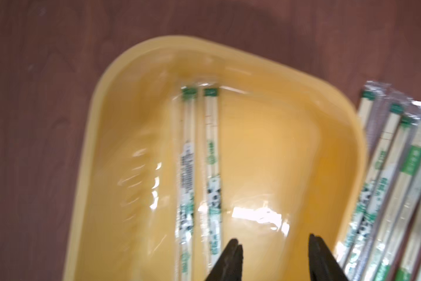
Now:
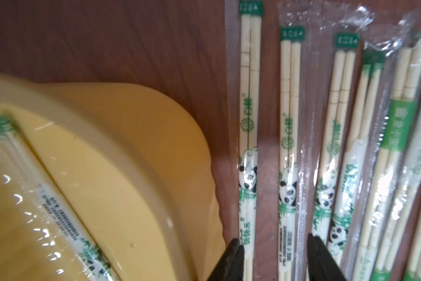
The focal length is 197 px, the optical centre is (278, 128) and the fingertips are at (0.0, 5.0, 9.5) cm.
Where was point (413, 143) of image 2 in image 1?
[418, 172]
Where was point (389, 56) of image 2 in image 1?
[414, 122]
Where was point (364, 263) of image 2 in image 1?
[376, 254]
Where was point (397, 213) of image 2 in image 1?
[402, 218]
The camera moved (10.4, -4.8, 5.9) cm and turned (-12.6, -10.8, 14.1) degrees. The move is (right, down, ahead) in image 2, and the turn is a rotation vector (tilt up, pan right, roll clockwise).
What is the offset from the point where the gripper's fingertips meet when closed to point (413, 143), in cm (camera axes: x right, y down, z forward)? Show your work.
In image 1: (418, 172)
Lens distortion: small
Without the rotation = (418, 172) rotated by (12.6, 10.8, -14.1) degrees = (484, 86)
Parallax in x = 484 − 413 = 71 px
Pixels from centre = 484 − 278 = 206 px
Depth = (focal length × move right − pixels from centre × move ahead) / parallax = (197 × 10.4 − 206 × 5.9) / 71 = (2048.8 − 1215.4) / 71 = 833.4 / 71 = 11.7 cm
Right of the camera = (x − centre x) × depth / focal length = (413 − 278) × 11.7 / 197 = 8.0 cm
Down from the camera = (y − centre y) × depth / focal length = (143 − 128) × 11.7 / 197 = 0.9 cm
Offset = (right, down, depth) − fingertips = (8.0, 0.9, 11.7) − (0.0, 5.0, 9.5) = (8.0, -4.1, 2.2) cm
Is that point where the fingertips would close? no
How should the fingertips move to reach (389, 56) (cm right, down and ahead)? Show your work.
In image 1: (414, 122)
Lens distortion: small
Without the rotation = (414, 122) rotated by (12.6, 10.8, -14.1) degrees = (475, 26)
Parallax in x = 475 − 389 = 86 px
Pixels from centre = 475 − 278 = 197 px
Depth = (focal length × move right − pixels from centre × move ahead) / parallax = (197 × 10.4 − 197 × 5.9) / 86 = (2048.8 − 1162.3) / 86 = 886.5 / 86 = 10.3 cm
Right of the camera ≈ 5.8 cm
Down from the camera ≈ -3.5 cm
Offset = (right, down, depth) − fingertips = (5.8, -3.5, 10.3) − (0.0, 5.0, 9.5) = (5.8, -8.5, 0.8) cm
Is that point where the fingertips would close? no
